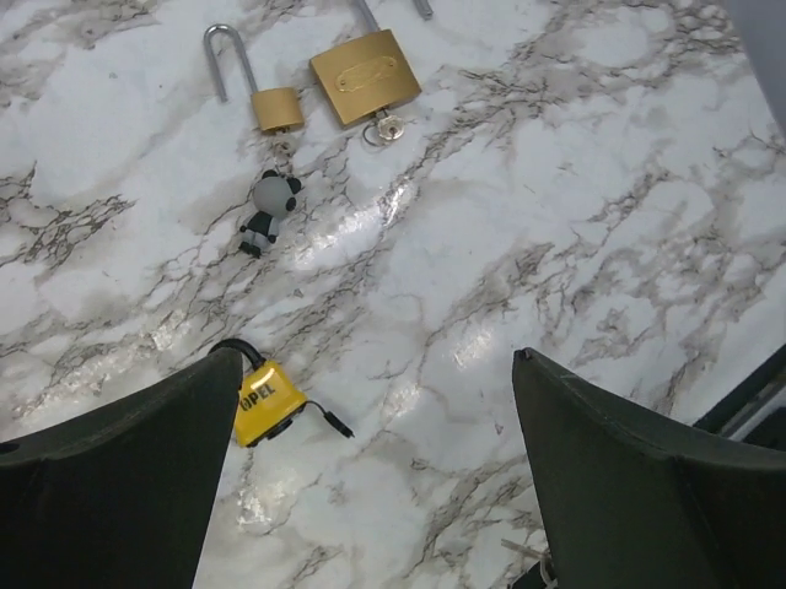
Operator: Turn the image a quarter turn anticlockwise: which of the padlock located at x=364, y=74 or the panda charm located at x=274, y=193 is then nearer the left-hand edge?
Options: the padlock | the panda charm
Robot: the padlock
Operator: Taking max over x of the image's centre point and the panda charm located at x=274, y=193, which would be picked, the centre or the object?
Options: the centre | the object
Robot: the centre
Operator: Suppose a toy car drives from the panda charm located at x=274, y=193 straight to the photo's left side. Does it have to cross the middle of the photo?
Options: no | yes
Robot: no
Operator: If the photo is revealed on screen with a downward wipe, which of the padlock located at x=364, y=74 or the panda charm located at x=274, y=193 shows up first?
Options: the padlock | the panda charm
Robot: the padlock
